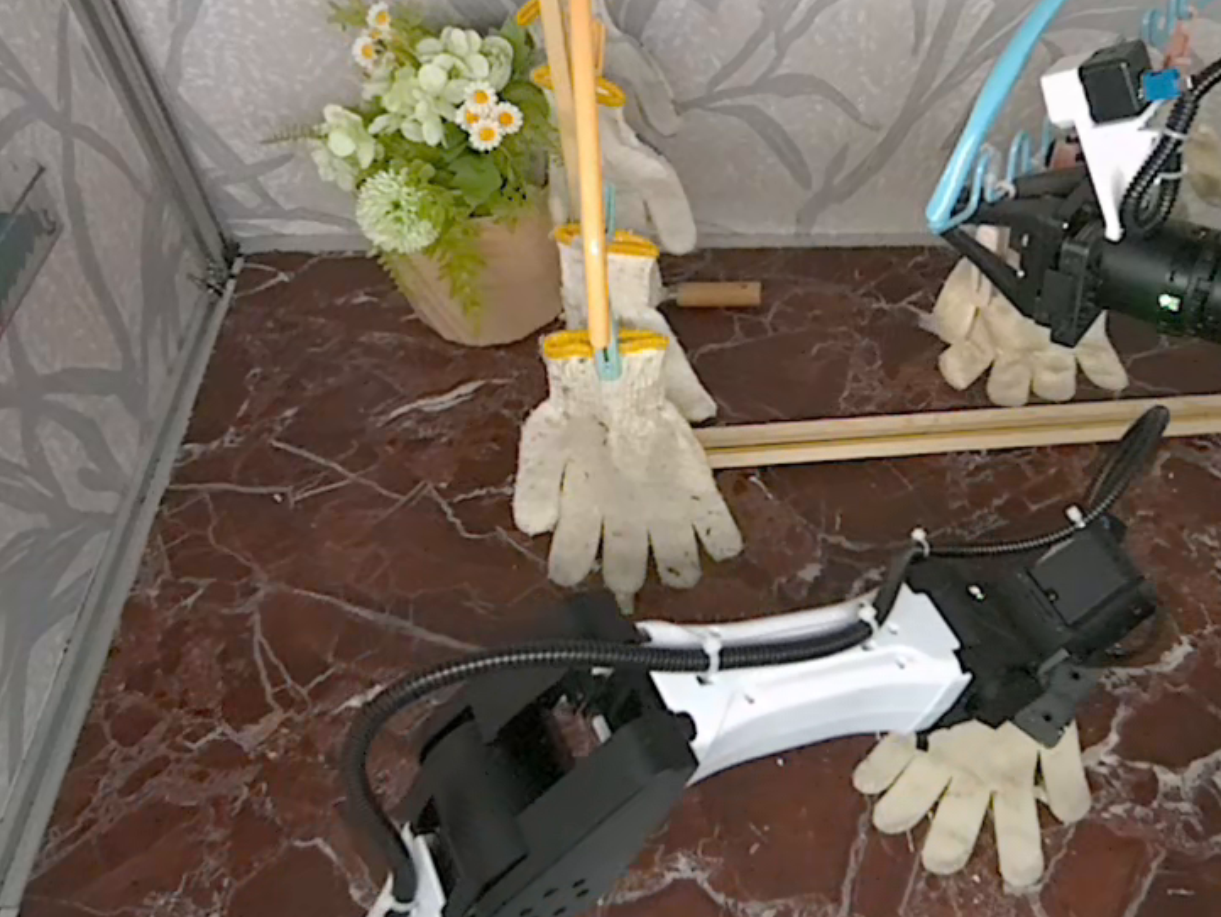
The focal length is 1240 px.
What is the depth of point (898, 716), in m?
0.61
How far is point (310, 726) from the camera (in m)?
0.92
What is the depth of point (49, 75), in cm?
100.6
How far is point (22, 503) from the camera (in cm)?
95.9
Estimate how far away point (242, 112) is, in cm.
115.0
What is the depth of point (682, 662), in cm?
53.5
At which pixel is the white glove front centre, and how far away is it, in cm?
(633, 170), 89.9 cm
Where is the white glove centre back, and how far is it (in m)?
(623, 60), 0.976 m
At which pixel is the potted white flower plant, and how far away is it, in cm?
(438, 137), 89.1 cm
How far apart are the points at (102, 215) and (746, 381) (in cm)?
58.0
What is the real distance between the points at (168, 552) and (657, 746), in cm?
68.2
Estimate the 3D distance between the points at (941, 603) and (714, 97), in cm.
63.8
